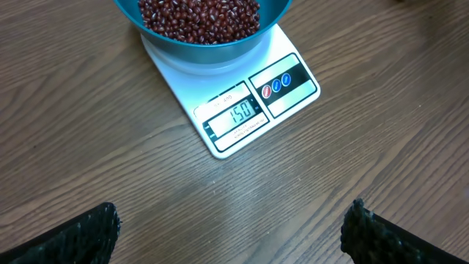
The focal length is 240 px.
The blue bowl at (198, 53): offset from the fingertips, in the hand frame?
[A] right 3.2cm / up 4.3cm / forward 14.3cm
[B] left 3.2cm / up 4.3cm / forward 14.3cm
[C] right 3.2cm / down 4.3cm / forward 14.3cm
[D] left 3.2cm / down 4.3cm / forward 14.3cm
B
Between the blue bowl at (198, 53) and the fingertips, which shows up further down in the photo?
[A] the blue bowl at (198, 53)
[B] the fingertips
B
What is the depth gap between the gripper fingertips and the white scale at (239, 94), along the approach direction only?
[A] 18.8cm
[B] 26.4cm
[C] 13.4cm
A
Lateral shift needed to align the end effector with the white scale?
Right 0.5cm.
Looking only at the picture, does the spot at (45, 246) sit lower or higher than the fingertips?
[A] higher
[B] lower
B
